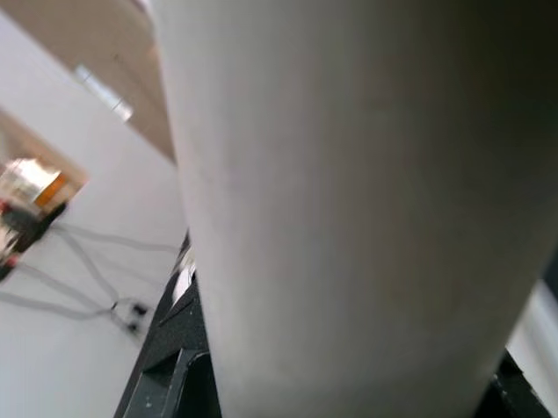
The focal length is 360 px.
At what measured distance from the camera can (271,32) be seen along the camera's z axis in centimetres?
3.8

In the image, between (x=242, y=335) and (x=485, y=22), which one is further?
(x=242, y=335)

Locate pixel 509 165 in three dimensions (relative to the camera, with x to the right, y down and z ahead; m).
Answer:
(0.026, -0.005, 0.040)

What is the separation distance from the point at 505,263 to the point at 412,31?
0.106 feet

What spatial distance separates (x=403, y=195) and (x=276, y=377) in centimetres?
3.7

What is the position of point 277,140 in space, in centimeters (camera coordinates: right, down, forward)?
(0.0, -0.8, 4.2)

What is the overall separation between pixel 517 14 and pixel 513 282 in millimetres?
34

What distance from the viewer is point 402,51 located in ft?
0.120

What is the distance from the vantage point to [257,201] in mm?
45

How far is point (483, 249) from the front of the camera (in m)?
0.045

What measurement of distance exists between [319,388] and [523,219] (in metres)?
0.039

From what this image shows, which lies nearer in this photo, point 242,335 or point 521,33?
point 521,33

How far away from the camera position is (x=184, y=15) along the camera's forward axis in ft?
0.133

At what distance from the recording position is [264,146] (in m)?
0.042

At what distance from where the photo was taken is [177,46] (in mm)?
42

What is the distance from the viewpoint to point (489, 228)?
0.043 m

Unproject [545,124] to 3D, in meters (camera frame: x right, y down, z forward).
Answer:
(0.029, -0.009, 0.039)

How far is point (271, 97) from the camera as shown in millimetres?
40

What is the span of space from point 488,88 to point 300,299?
0.034 m
